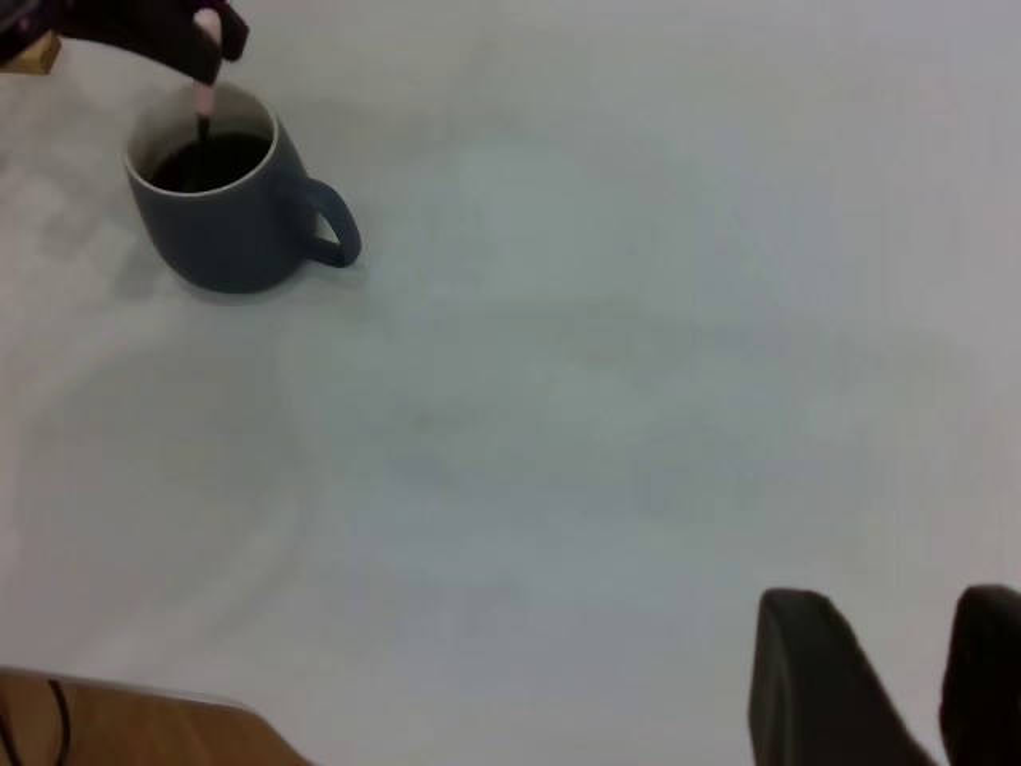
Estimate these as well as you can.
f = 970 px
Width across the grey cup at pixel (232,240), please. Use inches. Approximately 4.0in.
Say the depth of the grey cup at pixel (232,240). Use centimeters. I'd estimate 53.9cm.
